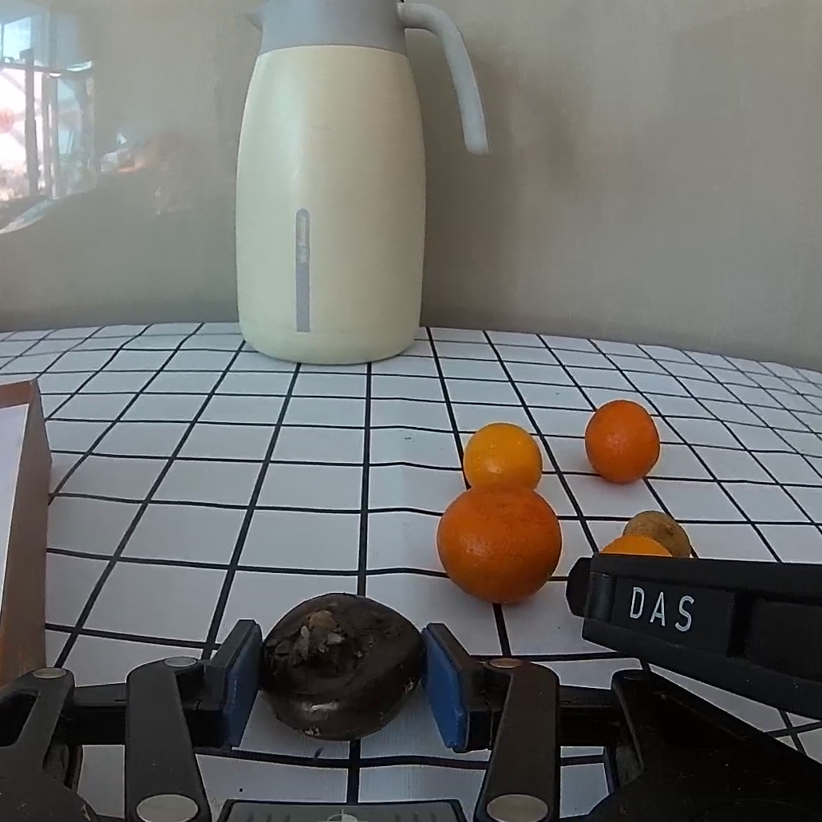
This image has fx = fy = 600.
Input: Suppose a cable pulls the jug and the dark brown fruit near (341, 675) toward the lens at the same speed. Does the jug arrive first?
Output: no
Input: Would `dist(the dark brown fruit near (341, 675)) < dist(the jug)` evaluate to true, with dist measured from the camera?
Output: yes
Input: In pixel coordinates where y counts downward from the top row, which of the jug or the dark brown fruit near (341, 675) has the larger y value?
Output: the dark brown fruit
